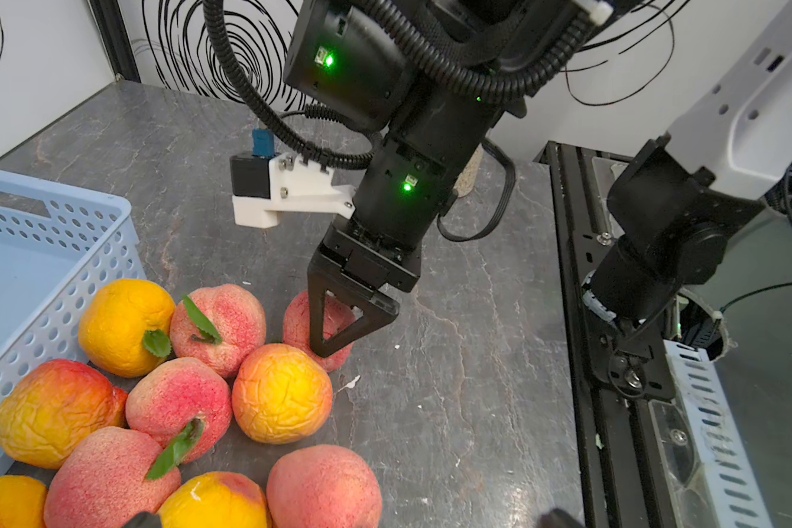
**Question:** If you were moving the leaf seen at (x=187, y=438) instead, would you move it right or left, as the camera sees it, to put it dead centre?
**Answer:** Right.

**Question:** Which direction of camera yaw, right or left, would take the leaf farther from the middle of the image?
**Answer:** Right.

**Question:** If I flick the fuzzy pink peach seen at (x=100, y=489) sideways toward whichever left-or-right border of the image is closest, does it go left or right?
**Answer:** Left.

**Question:** Which half of the picture would contain the fuzzy pink peach, right or left, after a flip that keeps the top and bottom edges where they are?
**Answer:** Right.

